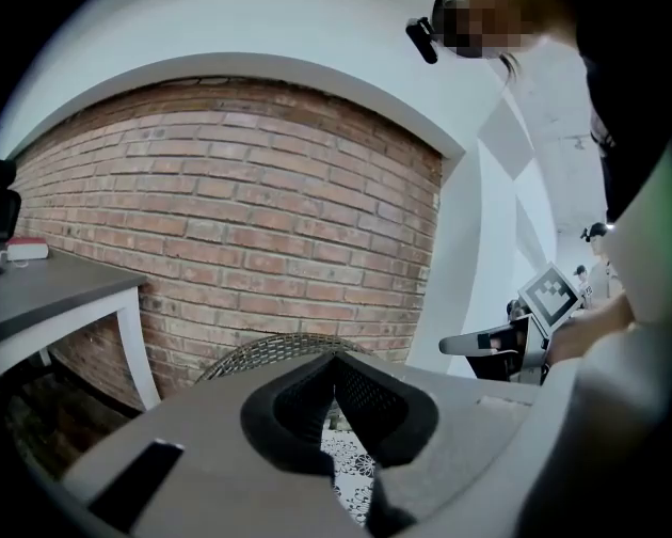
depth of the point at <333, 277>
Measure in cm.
48.2
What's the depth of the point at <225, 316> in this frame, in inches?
15.6
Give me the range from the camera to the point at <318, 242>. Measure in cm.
45.7
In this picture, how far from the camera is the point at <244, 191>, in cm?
37.9
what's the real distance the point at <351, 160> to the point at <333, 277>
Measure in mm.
375
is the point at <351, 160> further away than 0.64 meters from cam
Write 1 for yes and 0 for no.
0
